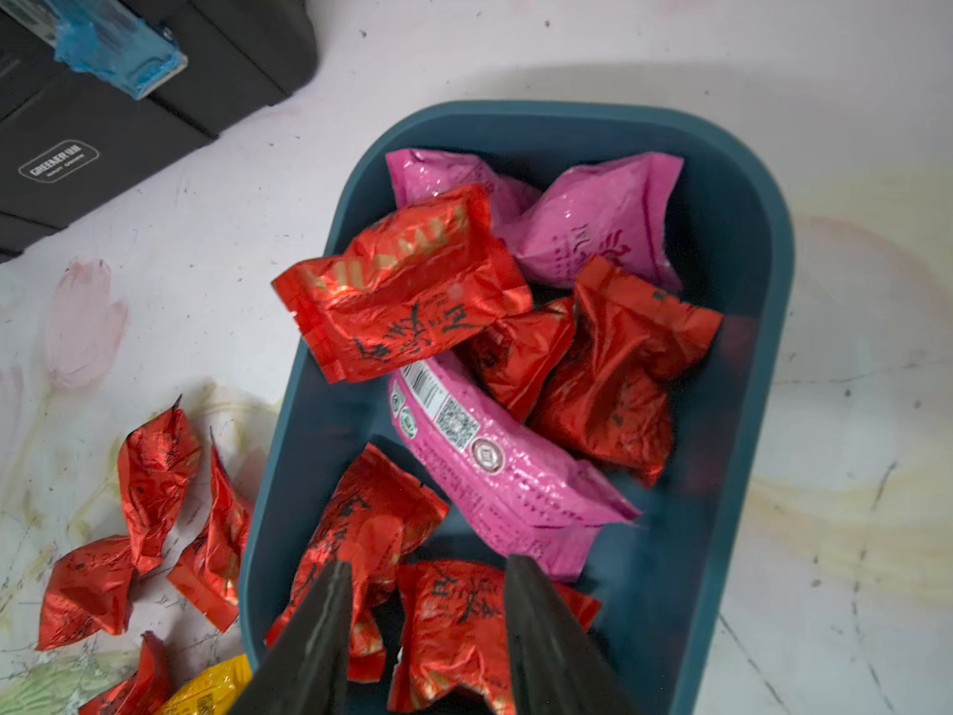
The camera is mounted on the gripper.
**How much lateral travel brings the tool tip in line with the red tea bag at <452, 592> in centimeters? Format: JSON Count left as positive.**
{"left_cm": -1.2}

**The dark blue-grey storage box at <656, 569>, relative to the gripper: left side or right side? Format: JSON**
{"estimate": "right"}

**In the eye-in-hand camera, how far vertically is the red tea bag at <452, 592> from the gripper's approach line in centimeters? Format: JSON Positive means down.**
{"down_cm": 8.8}

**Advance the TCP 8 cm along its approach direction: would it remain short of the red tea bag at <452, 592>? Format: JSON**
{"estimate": false}

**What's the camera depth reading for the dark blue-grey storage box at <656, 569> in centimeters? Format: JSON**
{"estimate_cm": 16.2}

